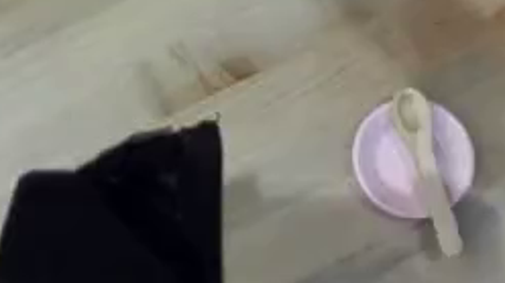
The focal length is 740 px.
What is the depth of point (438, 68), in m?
0.51
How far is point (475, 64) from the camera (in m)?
0.51
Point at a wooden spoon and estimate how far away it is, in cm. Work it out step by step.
Location: (414, 112)
Opposite edges: (406, 90), (444, 253)
Size in pixels = √((444 - 406)² + (253 - 90)²) = 167 px
Physical size ≈ 10.7 cm
Distance from the camera = focal length · physical size / size in pixels = 740 · 10.7 / 167 = 47.4 cm
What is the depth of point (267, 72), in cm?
51.8
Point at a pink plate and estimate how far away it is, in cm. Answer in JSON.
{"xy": [381, 157], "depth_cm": 49.5}
